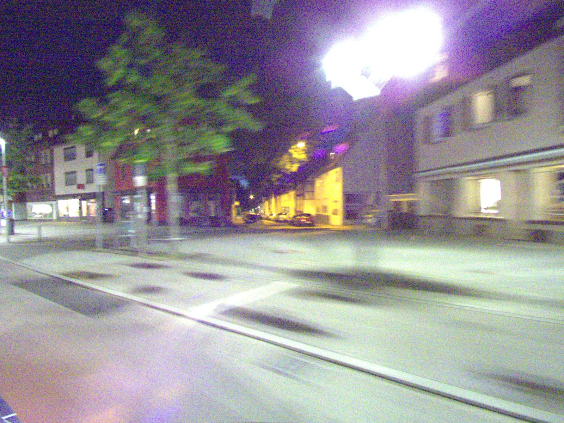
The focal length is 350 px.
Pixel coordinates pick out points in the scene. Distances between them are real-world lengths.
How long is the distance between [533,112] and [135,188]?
27.0 m

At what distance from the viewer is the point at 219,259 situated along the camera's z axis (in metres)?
9.28

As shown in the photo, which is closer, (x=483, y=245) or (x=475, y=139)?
(x=483, y=245)

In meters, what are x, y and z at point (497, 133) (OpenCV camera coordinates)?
(8.54, -3.04, 14.58)

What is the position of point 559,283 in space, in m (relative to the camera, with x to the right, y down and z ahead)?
(4.50, 1.14, 6.03)

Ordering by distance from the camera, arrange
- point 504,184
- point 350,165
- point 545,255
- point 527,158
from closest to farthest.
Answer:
point 545,255, point 527,158, point 504,184, point 350,165

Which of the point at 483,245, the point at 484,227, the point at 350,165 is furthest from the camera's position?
the point at 350,165

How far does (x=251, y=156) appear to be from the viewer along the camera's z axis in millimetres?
33334

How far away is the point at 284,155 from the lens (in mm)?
31541

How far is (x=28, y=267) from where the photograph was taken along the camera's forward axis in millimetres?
8890

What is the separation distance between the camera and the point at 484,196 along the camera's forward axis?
16.8 meters

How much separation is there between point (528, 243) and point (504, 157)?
13.3ft

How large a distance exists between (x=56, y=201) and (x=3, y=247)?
105 feet

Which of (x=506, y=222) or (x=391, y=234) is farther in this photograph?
(x=391, y=234)

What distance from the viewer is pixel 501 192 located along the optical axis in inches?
667

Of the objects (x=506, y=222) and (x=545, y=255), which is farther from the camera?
(x=506, y=222)

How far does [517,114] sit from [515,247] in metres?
5.87

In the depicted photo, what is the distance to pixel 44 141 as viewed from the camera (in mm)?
40753

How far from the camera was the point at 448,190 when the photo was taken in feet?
60.1

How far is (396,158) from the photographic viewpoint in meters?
36.4

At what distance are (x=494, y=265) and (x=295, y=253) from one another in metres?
4.81

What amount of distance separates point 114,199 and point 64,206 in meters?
8.11

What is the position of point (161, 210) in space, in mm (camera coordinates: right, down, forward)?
(-9842, -52, 28227)
